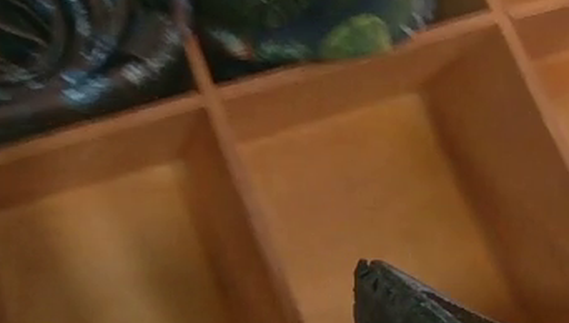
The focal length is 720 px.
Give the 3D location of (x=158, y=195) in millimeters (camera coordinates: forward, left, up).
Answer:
(209, 37, -10)

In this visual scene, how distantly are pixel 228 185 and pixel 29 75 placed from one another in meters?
0.058

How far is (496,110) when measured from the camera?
215mm

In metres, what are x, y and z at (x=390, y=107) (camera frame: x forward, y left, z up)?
(0.239, -0.032, 0.017)

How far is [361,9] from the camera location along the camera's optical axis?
0.177 m

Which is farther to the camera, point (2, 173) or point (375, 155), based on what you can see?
point (375, 155)

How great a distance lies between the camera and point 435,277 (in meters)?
0.224

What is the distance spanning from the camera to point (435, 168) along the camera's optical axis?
0.774 ft

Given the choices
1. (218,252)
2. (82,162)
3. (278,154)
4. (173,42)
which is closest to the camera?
(173,42)

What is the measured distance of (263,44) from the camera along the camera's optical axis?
6.98 inches

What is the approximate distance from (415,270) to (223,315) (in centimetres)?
6.0

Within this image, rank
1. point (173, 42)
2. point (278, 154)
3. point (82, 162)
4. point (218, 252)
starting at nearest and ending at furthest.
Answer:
point (173, 42) < point (82, 162) < point (218, 252) < point (278, 154)

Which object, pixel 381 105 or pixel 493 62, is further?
pixel 381 105

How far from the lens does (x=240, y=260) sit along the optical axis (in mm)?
187

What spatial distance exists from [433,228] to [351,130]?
0.039 metres

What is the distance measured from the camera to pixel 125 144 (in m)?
0.178

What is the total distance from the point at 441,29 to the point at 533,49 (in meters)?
0.053

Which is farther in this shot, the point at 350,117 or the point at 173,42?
the point at 350,117

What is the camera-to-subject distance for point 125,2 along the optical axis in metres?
0.171

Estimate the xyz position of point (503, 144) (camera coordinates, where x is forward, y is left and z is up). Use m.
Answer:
(0.217, -0.060, 0.005)

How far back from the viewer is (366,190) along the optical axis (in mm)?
228

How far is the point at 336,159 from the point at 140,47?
8.7 cm

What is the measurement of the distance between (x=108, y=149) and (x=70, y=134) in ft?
0.056
